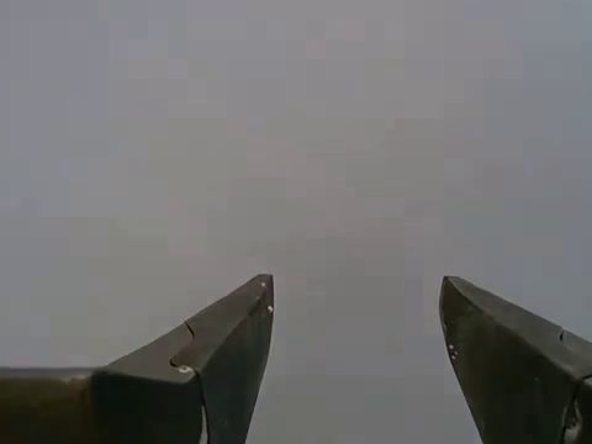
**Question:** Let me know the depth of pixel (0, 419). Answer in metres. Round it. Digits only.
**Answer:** 0.04

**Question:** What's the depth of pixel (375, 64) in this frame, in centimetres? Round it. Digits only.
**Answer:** 23

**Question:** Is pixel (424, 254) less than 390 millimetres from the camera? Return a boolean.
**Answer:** True

